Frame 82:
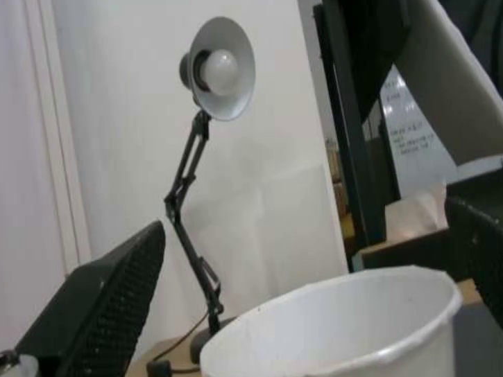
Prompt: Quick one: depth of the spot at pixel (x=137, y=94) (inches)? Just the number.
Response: 37.7

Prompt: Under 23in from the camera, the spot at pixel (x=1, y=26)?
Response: nope

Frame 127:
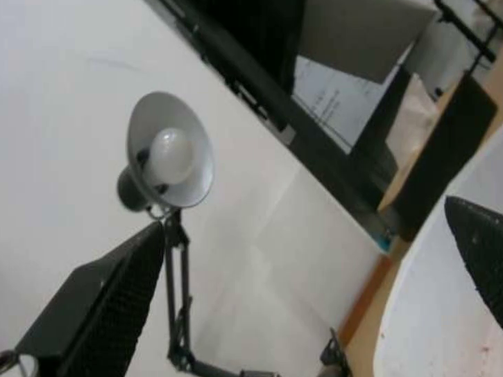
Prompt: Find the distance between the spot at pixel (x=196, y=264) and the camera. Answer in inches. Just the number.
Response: 31.5

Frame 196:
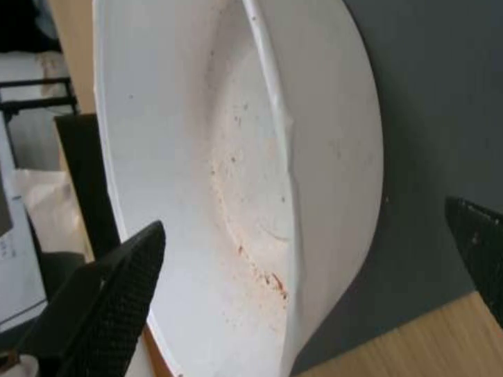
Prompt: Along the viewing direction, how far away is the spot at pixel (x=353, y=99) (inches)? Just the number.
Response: 5.3

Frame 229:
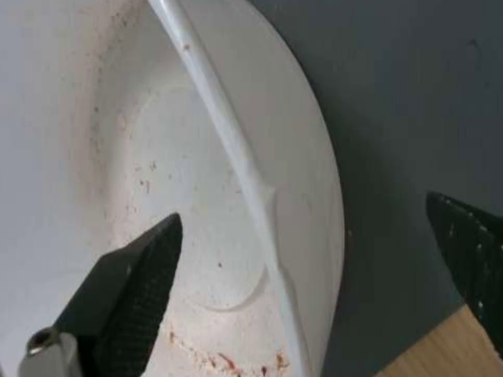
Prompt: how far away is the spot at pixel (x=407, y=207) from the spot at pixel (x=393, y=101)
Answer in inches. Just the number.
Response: 1.7

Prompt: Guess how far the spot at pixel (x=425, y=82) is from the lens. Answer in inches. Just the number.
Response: 6.2

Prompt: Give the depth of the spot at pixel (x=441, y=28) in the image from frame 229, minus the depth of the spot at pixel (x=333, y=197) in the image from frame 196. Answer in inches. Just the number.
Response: 1.1

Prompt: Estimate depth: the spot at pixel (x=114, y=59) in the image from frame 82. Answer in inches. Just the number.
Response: 37.9

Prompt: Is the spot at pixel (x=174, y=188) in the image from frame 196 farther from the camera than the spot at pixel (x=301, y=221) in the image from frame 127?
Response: nope

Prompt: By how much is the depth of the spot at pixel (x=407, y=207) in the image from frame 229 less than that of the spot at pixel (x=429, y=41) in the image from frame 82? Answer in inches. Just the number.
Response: 28.2

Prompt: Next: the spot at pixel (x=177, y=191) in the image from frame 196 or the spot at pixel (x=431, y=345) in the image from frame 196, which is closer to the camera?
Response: spot at pixel (x=431, y=345) in the image from frame 196

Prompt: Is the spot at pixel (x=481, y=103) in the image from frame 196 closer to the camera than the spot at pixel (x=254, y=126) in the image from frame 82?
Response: yep

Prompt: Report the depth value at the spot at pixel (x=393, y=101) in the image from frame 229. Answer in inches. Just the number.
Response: 6.6

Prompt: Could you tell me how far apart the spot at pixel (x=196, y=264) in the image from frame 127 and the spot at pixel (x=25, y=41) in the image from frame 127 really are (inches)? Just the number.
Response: 21.4

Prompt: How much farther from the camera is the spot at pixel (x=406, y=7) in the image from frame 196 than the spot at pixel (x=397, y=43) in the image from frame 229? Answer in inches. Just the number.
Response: 1.0

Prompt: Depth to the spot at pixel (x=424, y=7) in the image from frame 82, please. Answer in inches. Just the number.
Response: 33.1

